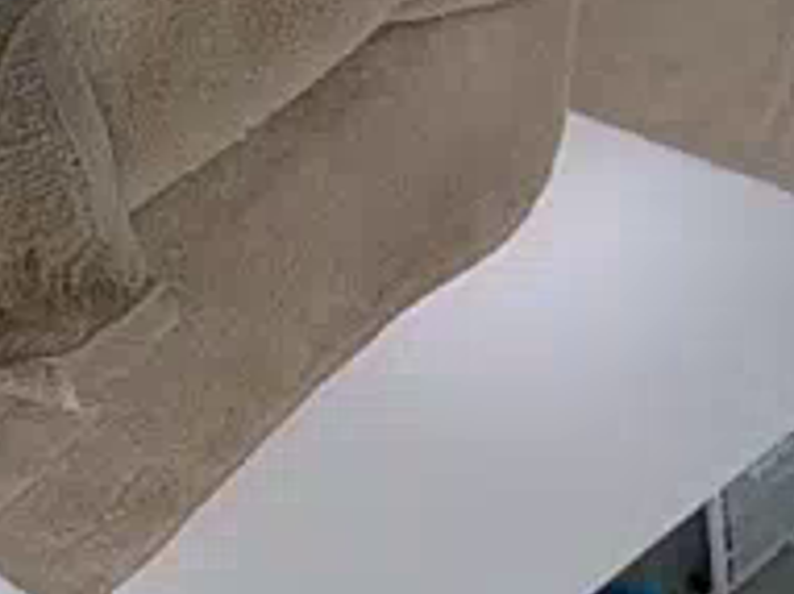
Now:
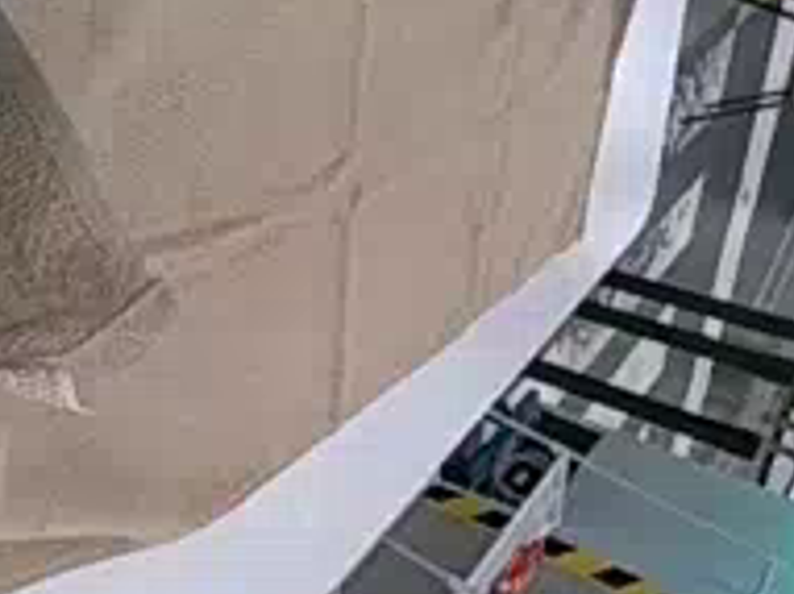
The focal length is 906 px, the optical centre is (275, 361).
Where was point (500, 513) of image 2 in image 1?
out of view
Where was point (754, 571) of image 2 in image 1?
out of view
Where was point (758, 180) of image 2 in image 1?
out of view
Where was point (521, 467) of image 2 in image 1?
out of view
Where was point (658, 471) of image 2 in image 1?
out of view
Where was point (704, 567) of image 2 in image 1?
out of view
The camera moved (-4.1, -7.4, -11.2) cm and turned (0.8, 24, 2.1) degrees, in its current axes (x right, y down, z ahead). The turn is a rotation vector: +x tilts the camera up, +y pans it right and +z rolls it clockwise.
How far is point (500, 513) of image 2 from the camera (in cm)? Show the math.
Same point in image 1: out of view, so can't triangulate
Depth ~ 271.7 cm
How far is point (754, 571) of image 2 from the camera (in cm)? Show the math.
Same point in image 1: out of view, so can't triangulate
Depth ~ 252.2 cm
